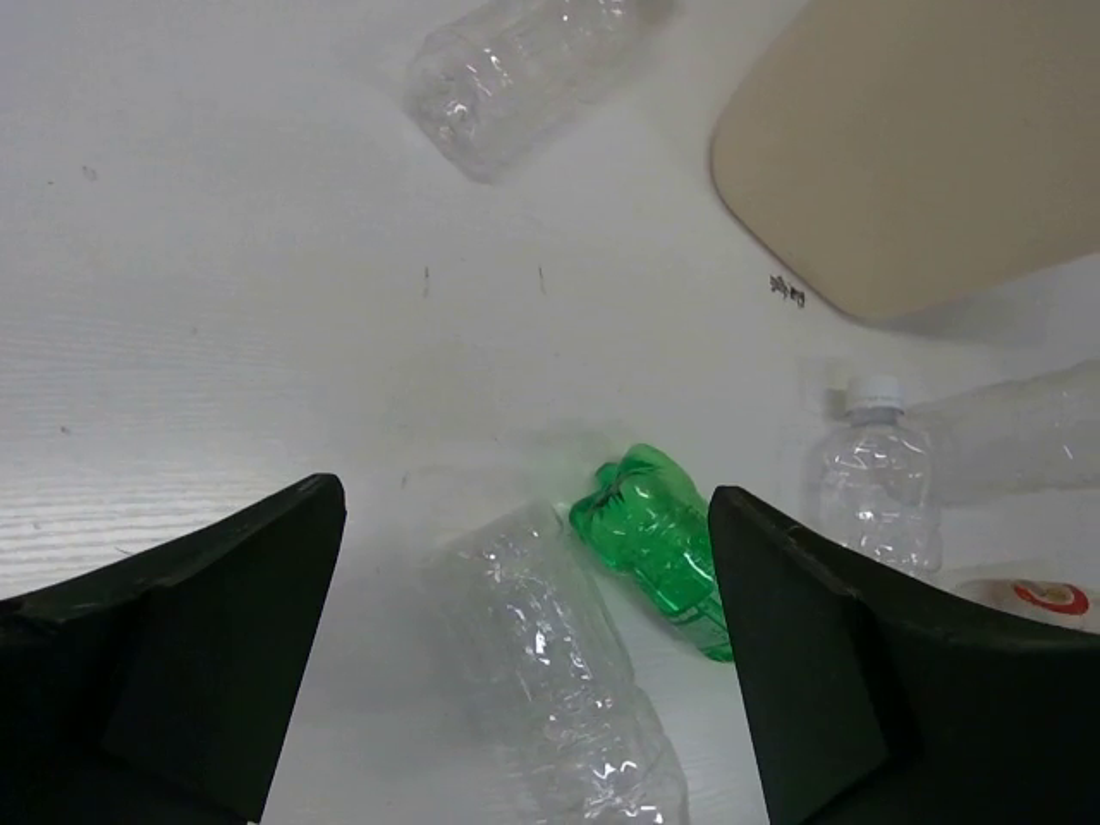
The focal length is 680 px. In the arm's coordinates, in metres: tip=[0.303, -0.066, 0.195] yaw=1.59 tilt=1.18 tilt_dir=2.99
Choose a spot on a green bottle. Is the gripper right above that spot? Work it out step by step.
Green bottle: at (643, 523)
Going straight down, the gripper lands at: (388, 547)
Error right in the picture ≈ 0.108 m
Error up in the picture ≈ 0.012 m
Picture right, in the arm's axes = (cos(yaw), sin(yaw)) = (cos(1.59), sin(1.59)) = (-0.019, 1.000)
Picture up, in the arm's axes = (-sin(yaw), cos(yaw)) = (-1.000, -0.019)
Move = error right × picture right + error up × picture up = 0.108 × (-0.019, 1.000) + 0.012 × (-1.000, -0.019) = (-0.014, 0.108) m
Goal = tip + move = (0.303, -0.066) + (-0.014, 0.108) = (0.289, 0.042) m
Length of the move = √((-0.014)² + 0.108²) = 0.109 m
Lined up (within 0.02 m)? 0.109 ≥ 0.02, so no
